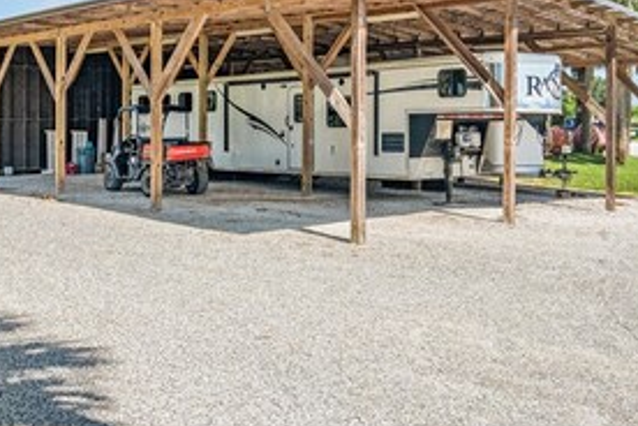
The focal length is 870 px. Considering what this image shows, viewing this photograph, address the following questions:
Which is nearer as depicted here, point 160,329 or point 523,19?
point 160,329

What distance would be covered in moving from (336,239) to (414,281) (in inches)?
101

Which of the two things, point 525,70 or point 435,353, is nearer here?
point 435,353

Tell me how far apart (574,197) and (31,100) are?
44.2ft

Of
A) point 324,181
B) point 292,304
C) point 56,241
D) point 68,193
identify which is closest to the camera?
point 292,304

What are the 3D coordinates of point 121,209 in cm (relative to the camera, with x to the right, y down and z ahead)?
(-307, -7, 1359)

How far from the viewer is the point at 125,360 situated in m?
5.38

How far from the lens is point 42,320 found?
6.30 m

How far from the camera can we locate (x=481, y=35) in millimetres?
17310

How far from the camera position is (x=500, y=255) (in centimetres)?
954

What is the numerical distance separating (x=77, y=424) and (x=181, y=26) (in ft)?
46.4

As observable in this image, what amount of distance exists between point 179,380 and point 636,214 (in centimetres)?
1081

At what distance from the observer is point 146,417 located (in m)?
4.42

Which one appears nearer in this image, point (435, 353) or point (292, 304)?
point (435, 353)

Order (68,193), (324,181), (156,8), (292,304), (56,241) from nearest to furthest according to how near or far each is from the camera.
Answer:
(292,304) < (56,241) < (156,8) < (68,193) < (324,181)

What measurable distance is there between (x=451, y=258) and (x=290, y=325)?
3.42m

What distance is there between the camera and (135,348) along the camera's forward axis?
5.63m

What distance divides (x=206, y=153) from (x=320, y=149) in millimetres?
2527

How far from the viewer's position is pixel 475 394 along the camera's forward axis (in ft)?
16.0

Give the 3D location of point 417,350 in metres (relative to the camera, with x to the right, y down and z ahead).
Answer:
(0.62, 0.86, 5.72)

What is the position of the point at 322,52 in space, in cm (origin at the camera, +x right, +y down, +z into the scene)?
(8, -378, 2021)

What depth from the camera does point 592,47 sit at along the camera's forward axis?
16.6 metres

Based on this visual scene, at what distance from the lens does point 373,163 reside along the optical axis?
1621cm
